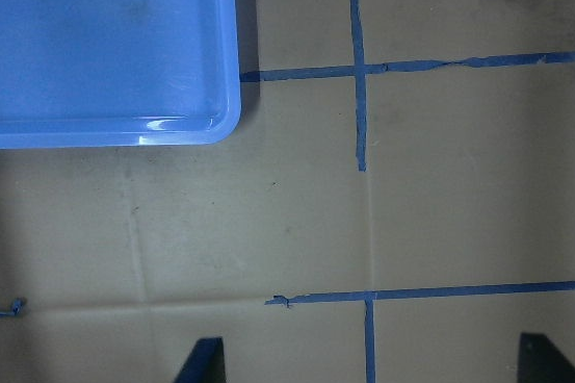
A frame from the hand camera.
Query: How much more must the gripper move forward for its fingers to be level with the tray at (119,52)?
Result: That'd be 33.0 cm.
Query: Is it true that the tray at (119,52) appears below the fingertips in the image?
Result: No.
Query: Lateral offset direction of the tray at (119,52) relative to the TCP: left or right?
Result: Left, I think.
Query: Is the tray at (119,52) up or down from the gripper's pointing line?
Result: It's up.
